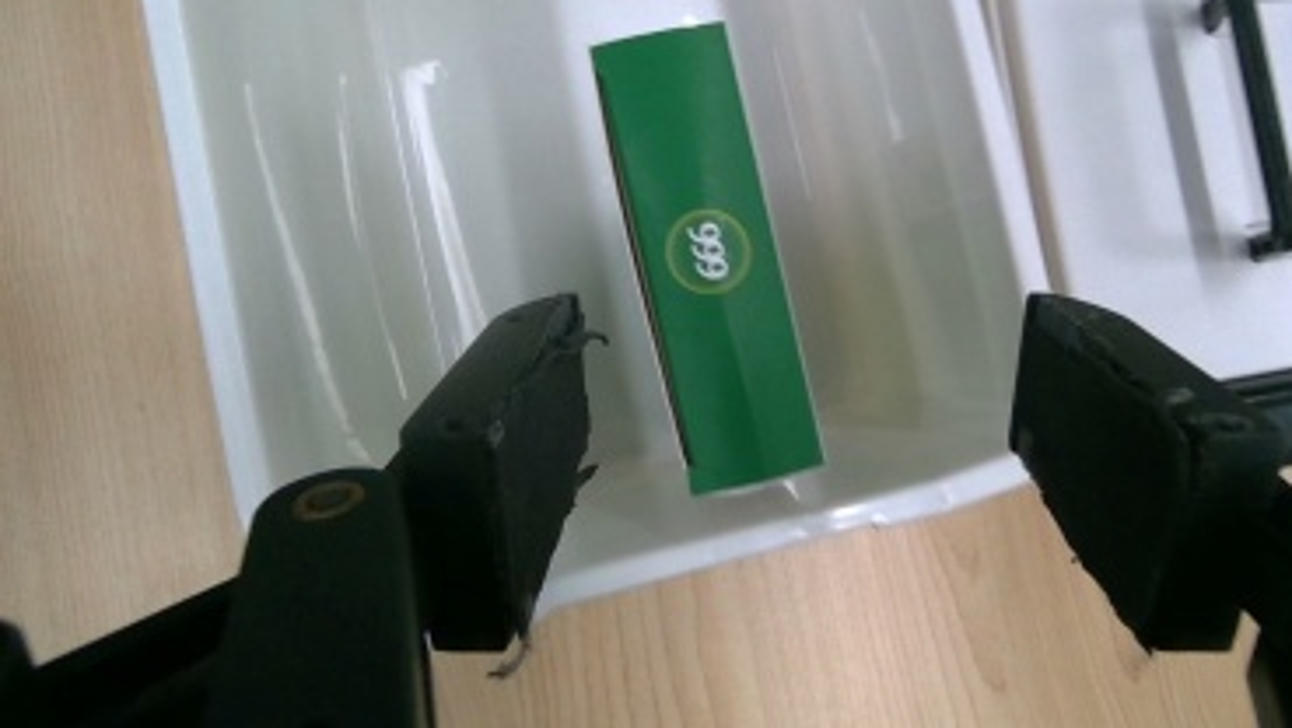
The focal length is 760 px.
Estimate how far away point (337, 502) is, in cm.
6.8
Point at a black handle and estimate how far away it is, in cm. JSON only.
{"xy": [1230, 1], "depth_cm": 27.0}
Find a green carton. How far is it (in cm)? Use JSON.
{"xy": [667, 78], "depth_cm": 15.2}
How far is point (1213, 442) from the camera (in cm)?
6.6
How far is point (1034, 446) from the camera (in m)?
0.097
